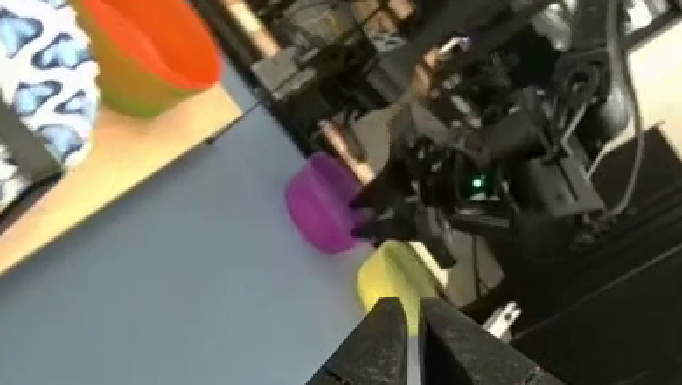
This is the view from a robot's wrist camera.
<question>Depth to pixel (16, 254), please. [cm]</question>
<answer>27.3 centimeters or so.</answer>
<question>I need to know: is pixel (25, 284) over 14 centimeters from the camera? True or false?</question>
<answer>True</answer>
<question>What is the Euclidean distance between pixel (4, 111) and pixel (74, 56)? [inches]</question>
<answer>Estimated: 6.9 inches.</answer>
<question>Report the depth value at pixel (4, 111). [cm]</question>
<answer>Somewhere near 12.9 centimeters.</answer>
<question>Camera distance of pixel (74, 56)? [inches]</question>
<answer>It's roughly 11.4 inches from the lens.</answer>
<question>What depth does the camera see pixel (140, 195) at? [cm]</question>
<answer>44.2 centimeters or so.</answer>
